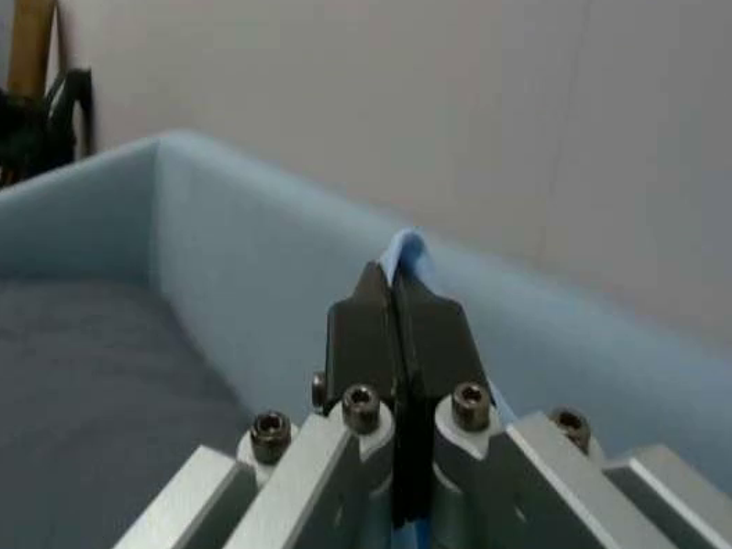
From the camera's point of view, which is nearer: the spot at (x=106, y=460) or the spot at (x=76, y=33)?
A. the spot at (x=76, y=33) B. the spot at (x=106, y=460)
B
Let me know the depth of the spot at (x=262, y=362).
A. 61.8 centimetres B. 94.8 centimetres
B
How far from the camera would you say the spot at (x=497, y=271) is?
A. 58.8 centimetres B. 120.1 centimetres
A
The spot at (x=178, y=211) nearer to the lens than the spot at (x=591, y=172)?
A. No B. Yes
A
